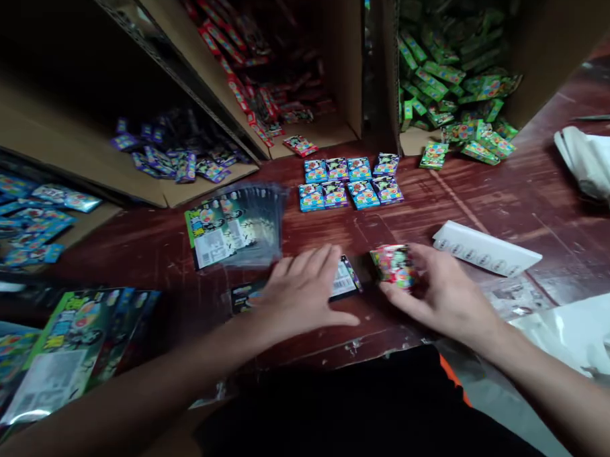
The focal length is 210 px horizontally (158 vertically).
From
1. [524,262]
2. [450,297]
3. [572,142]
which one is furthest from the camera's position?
[572,142]

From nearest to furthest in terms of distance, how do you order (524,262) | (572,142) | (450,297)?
1. (450,297)
2. (524,262)
3. (572,142)

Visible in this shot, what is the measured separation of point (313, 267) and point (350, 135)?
0.450 meters

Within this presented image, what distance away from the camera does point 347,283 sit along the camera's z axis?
1.052 feet

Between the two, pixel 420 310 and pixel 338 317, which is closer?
pixel 420 310

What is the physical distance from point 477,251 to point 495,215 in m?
0.122

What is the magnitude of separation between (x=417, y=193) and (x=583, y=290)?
0.335 m

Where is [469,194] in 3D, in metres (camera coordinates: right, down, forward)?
(0.321, -0.092, 0.360)

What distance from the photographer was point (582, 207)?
0.283 meters

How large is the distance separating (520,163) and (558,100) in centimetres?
35.8

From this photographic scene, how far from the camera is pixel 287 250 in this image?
0.407 meters

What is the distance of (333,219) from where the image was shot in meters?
0.415

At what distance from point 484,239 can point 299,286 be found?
0.286 meters

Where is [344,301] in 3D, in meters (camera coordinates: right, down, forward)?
(0.061, 0.153, 0.328)

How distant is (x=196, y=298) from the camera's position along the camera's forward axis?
41.2cm

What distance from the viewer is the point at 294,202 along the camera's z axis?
46.4cm

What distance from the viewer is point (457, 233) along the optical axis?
0.968 ft

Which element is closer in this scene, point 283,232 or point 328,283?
point 328,283

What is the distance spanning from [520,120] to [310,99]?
0.502 meters

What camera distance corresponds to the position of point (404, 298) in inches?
8.63

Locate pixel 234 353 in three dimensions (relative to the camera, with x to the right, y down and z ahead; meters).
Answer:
(-0.061, 0.153, 0.217)

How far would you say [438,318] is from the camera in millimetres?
191

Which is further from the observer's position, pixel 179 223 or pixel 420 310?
pixel 179 223
